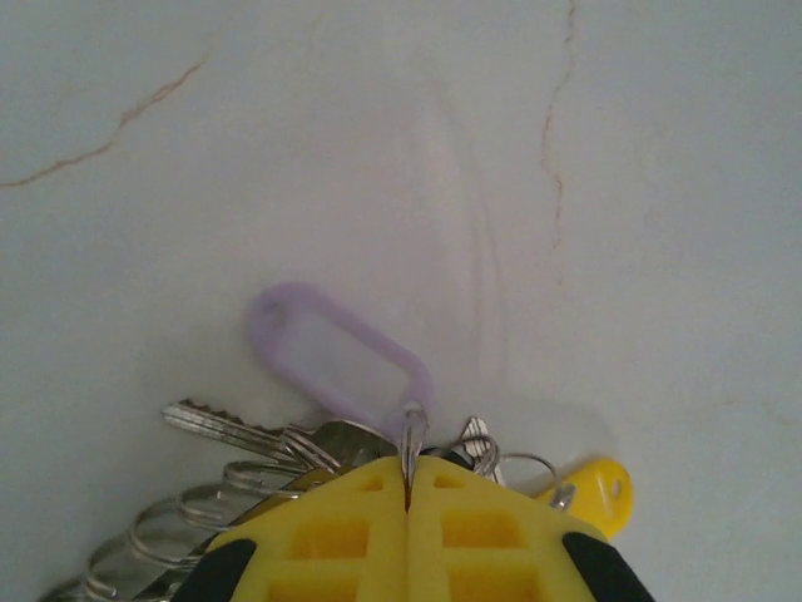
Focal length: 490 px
If a printed copy of the photo were rotated by 180 degrees once, where would the yellow tag located at (602,488) be, right or left? Answer: left
Sweeping sideways from the photo's centre, which direction gets you to the edge without ever passing the yellow tag located at (602,488), left or right? Answer: left
Where would you grab the keys located at (232,427), its right or left side, to pull it in toward the middle of the image? Answer: right
